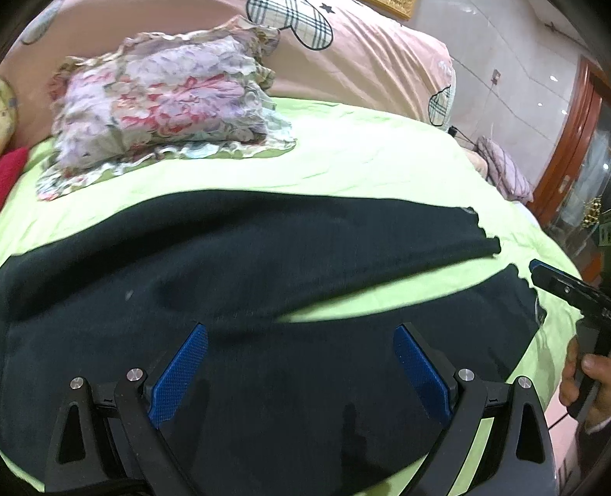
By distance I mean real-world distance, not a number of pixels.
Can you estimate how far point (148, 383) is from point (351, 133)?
55.7 centimeters.

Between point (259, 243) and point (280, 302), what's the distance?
6.0 centimeters.

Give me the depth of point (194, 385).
13.6 centimeters.

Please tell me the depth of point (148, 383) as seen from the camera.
6.0 centimeters.

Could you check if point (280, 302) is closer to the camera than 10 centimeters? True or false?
False.

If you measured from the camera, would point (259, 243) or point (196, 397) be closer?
Point (196, 397).

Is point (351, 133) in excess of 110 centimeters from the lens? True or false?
False.

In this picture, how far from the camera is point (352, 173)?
40.0 centimeters.

